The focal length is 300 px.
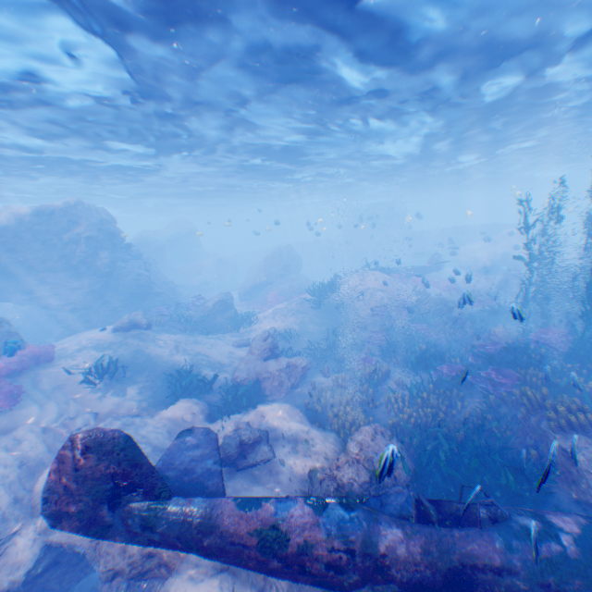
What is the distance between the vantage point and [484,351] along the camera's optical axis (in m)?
12.3

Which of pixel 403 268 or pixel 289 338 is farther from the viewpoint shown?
pixel 403 268

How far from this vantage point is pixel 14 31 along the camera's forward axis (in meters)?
8.35

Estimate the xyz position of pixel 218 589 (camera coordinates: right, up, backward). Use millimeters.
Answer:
(-1258, -4783, -4820)

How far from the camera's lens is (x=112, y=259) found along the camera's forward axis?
20797 mm

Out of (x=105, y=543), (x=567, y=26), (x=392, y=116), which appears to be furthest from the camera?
(x=392, y=116)

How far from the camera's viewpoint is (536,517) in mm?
5191

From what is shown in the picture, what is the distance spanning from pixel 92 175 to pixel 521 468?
31094mm

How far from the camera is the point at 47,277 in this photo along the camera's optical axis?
1902cm

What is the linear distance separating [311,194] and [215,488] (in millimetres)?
42375

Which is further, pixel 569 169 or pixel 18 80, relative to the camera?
pixel 569 169

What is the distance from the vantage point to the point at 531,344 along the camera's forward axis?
41.6ft

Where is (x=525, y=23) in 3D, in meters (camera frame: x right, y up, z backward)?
(7.38, 8.75, -9.51)

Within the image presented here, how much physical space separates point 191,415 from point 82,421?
3710 mm

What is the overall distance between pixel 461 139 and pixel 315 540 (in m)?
25.4

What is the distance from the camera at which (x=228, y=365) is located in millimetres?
14883

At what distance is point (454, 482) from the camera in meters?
7.43

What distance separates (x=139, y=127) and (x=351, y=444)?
1765 centimetres

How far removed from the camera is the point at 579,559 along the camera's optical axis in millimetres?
4719

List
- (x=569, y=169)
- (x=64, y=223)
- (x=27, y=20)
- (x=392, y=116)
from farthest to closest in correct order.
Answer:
(x=569, y=169) > (x=64, y=223) > (x=392, y=116) > (x=27, y=20)

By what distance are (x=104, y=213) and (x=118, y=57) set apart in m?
14.7

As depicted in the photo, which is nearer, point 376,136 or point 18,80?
point 18,80

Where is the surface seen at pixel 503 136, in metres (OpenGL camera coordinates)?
(15.07, 11.58, -21.48)
